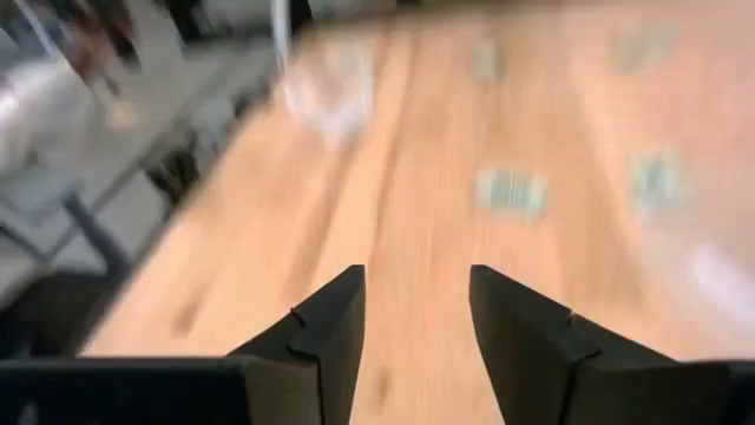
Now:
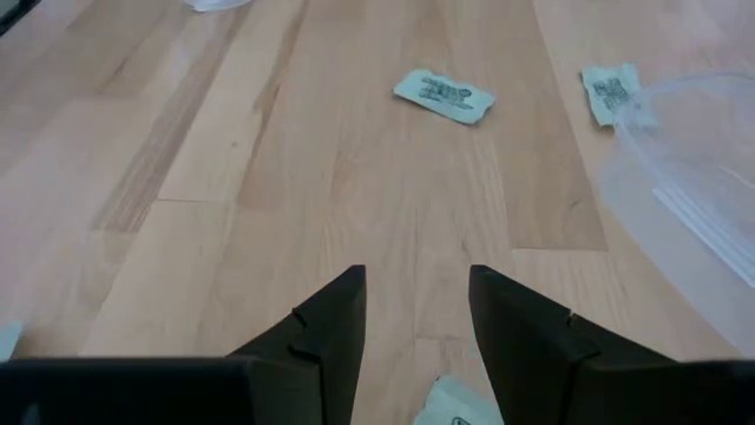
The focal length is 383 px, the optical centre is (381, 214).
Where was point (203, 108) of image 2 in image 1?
[337, 212]
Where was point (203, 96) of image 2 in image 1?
[336, 203]
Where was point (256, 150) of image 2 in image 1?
[376, 241]
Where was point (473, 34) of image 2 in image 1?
[531, 136]
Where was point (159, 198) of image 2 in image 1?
[317, 278]
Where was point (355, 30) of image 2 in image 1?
[438, 142]
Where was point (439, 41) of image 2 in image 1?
[504, 145]
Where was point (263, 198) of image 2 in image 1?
[384, 276]
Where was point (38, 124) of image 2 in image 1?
[237, 231]
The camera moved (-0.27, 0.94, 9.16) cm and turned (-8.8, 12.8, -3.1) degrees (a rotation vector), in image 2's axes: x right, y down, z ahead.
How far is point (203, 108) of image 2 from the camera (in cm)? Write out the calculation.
In image 1: (337, 212)
Lens distortion: small
Without the rotation = (337, 212) rotated by (8.8, -12.8, 3.1) degrees = (247, 146)
Parallax in x = 247 − 203 = 44 px
Pixels from centre = 247 − 381 = -134 px
Depth = (focal length × move right − pixels from centre × move ahead) / parallax = (383 × (-0.27) − (-134) × 9.16) / 44 = (-103.41 − (-1227.44)) / 44 = 1124.03 / 44 = 25.5 cm
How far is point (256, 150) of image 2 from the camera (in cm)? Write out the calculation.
In image 1: (376, 241)
Lens distortion: small
Without the rotation = (376, 241) rotated by (8.8, -12.8, 3.1) degrees = (289, 179)
Parallax in x = 289 − 256 = 33 px
Pixels from centre = 289 − 381 = -92 px
Depth = (focal length × move right − pixels from centre × move ahead) / parallax = (383 × (-0.27) − (-92) × 9.16) / 33 = (-103.41 − (-842.72)) / 33 = 739.31 / 33 = 22.4 cm
